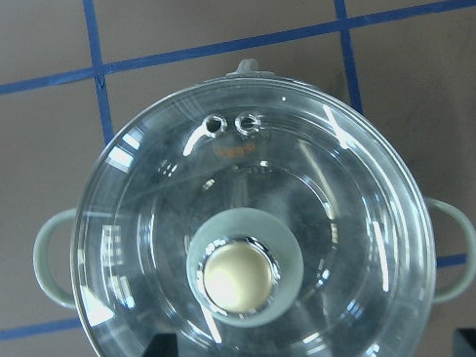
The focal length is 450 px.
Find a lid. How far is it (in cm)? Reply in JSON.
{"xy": [253, 224], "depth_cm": 25.7}
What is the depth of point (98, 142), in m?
0.439
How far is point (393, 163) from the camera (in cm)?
29.6
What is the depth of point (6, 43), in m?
0.442
